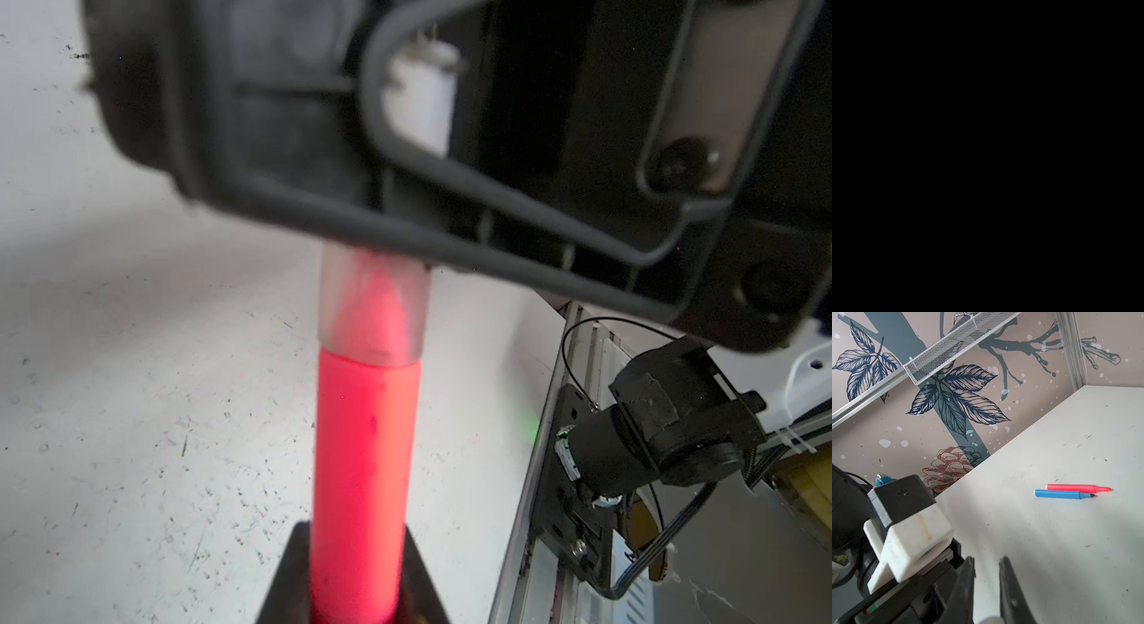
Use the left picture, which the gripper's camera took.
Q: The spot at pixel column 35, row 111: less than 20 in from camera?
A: yep
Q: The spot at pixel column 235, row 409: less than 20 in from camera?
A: yep
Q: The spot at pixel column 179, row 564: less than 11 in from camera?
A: yep
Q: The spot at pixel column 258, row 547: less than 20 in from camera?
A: yep
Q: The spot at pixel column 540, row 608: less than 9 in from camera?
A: nope
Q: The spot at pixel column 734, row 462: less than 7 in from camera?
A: nope
